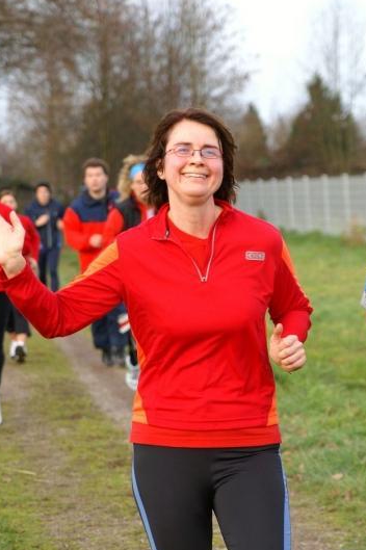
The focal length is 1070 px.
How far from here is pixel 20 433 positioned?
29.4ft

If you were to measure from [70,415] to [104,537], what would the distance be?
12.0ft

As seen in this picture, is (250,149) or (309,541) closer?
(309,541)

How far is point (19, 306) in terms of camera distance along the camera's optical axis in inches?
146

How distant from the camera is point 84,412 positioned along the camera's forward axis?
386 inches

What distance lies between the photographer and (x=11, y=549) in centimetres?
577

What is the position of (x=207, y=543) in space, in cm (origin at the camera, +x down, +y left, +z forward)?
(90, -8, 357)

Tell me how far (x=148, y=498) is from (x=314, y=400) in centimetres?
592

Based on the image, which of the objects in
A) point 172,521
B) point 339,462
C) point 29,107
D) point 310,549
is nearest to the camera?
point 172,521

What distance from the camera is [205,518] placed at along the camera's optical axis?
11.8 feet

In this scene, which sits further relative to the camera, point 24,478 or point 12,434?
point 12,434

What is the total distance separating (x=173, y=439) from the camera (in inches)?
140

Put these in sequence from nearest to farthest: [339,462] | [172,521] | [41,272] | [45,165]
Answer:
[172,521] < [339,462] < [41,272] < [45,165]

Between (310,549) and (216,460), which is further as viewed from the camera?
(310,549)

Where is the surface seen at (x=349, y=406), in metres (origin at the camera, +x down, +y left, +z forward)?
(1.12, -1.43, 9.13)

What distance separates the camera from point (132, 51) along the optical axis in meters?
29.3

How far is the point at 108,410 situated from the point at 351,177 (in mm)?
25565

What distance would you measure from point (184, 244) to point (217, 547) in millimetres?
2623

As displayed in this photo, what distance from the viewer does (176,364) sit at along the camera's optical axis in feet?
11.8

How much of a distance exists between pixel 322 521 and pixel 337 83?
44.6 meters

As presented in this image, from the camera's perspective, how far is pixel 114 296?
382 cm

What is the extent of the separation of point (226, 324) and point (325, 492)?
3493mm

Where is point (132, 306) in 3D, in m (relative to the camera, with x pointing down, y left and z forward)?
(0.11, 0.18, 3.76)
